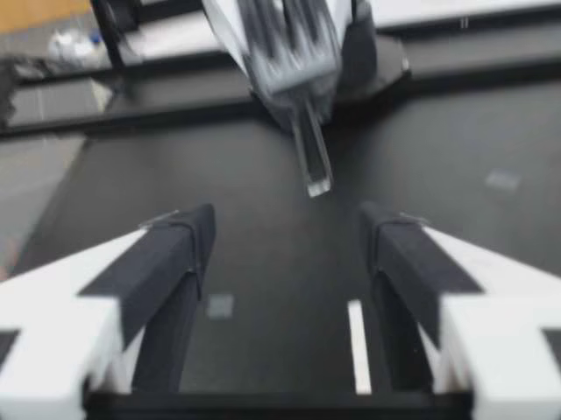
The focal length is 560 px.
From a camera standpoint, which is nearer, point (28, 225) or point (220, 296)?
point (220, 296)

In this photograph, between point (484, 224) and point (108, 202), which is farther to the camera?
point (108, 202)

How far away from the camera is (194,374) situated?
0.40 meters

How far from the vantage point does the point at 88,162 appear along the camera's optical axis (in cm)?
68.1

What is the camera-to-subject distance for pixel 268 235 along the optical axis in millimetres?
514

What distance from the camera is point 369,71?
68.2cm

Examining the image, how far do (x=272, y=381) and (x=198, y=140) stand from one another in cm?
37.3

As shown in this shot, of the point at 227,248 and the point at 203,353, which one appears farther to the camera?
the point at 227,248

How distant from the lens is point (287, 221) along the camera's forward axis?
526mm

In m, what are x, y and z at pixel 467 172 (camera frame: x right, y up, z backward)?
(0.185, 0.044, -0.544)

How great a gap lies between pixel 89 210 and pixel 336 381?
34.4cm

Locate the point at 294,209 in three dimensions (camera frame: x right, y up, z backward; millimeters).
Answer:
(16, 8, -539)

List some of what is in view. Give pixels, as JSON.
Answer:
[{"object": "fork", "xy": [294, 61]}]

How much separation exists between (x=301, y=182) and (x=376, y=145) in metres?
0.10

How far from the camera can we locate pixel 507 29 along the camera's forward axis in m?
0.80

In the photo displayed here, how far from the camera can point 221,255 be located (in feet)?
1.65

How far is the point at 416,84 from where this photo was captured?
2.265 feet

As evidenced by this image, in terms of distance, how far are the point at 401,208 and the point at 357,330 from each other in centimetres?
14.9
